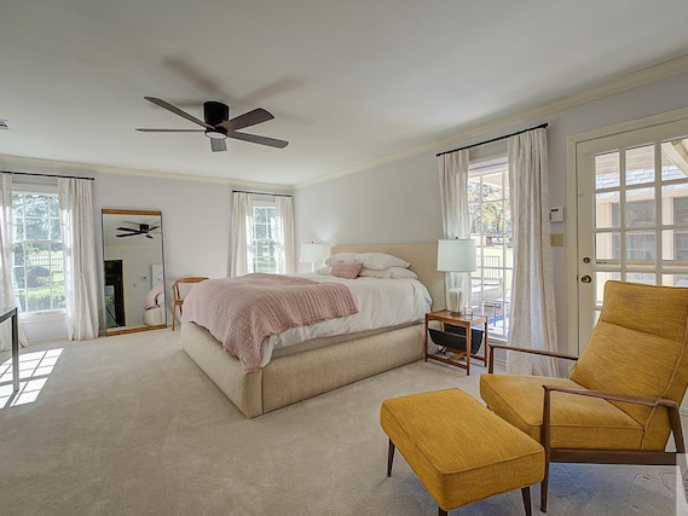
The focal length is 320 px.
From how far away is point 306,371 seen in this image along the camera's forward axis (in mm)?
2668

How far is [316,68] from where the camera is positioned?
2.35 metres

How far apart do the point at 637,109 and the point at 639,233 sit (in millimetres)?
978

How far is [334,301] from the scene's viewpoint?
2.95m

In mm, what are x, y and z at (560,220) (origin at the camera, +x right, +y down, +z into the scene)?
(1984, -342, 2849)

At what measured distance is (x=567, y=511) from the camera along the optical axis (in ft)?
4.88

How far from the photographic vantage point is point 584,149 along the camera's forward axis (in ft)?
8.90

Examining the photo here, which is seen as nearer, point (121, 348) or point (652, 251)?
point (652, 251)

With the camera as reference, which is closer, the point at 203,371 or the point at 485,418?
the point at 485,418

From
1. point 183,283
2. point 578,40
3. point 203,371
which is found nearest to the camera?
point 578,40

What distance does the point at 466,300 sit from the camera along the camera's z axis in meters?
3.63

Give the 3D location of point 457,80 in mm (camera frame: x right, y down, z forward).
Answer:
(906, -1408, 2510)

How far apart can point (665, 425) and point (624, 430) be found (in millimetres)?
199

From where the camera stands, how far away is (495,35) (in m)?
1.96

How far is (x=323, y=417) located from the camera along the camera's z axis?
243cm

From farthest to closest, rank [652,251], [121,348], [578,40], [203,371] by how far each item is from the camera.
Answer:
[121,348] → [203,371] → [652,251] → [578,40]

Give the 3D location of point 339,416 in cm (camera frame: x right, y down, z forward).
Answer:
(-3, 120, 243)

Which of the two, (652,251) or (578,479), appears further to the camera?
(652,251)

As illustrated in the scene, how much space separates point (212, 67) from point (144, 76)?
554mm

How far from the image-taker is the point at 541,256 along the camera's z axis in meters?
2.91

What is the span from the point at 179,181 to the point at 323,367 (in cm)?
449

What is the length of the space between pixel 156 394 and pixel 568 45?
13.6ft

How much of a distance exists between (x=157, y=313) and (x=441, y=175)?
4882 millimetres
